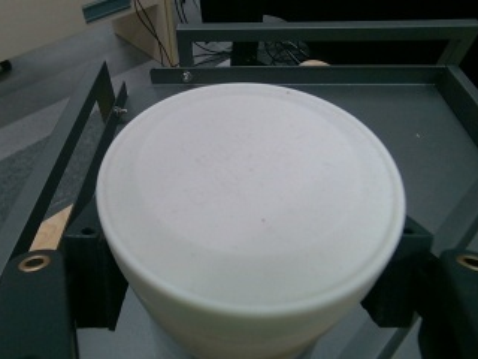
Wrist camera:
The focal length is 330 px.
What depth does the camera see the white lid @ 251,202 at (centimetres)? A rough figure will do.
6 centimetres

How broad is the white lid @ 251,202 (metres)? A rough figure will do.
0.06 metres

